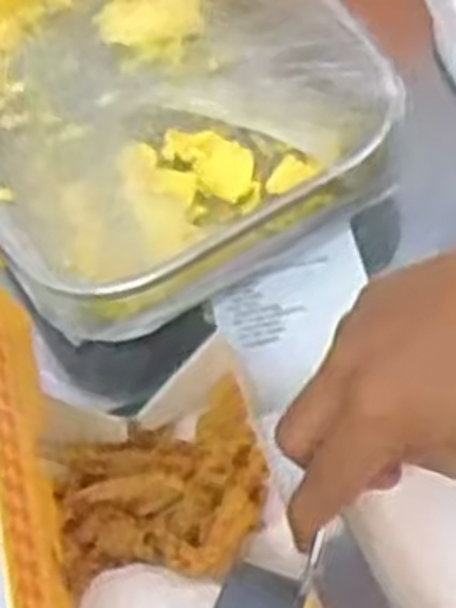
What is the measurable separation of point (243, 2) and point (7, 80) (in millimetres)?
143

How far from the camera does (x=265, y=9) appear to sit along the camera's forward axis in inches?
23.91

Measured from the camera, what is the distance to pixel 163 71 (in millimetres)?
673

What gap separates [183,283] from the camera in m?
0.560

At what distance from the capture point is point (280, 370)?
577mm

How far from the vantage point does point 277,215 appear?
0.561 metres

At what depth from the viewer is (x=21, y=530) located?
1.296 ft

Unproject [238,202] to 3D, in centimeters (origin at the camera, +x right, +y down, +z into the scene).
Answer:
(0.5, -5.2, 61.3)

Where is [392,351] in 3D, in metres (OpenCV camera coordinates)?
(0.055, 0.016, 0.393)

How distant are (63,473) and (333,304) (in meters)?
0.158

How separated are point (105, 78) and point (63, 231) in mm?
110

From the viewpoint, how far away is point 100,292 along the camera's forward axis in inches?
21.47

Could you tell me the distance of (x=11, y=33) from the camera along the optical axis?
0.685 m

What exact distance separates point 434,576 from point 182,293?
0.592 feet

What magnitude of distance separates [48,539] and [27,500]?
0.60 inches

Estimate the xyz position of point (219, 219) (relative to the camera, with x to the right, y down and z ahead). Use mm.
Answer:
(-4, -43, 612)

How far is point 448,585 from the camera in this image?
1.508 ft
